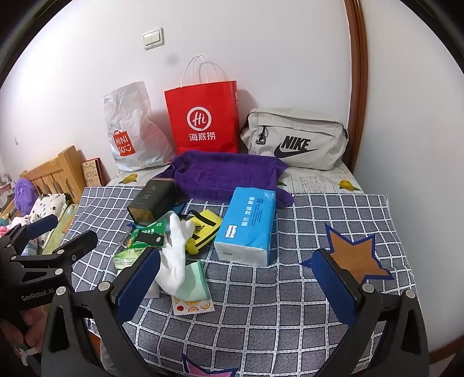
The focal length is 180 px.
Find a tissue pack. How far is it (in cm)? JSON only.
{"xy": [246, 226], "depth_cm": 29.8}
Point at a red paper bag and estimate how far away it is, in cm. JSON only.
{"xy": [203, 121], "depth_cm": 55.2}
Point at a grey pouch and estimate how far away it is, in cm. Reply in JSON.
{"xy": [295, 138], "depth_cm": 52.1}
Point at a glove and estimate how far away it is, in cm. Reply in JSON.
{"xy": [176, 255], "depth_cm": 28.1}
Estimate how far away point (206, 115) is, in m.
0.54
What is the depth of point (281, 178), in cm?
51.2
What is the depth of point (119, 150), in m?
0.54
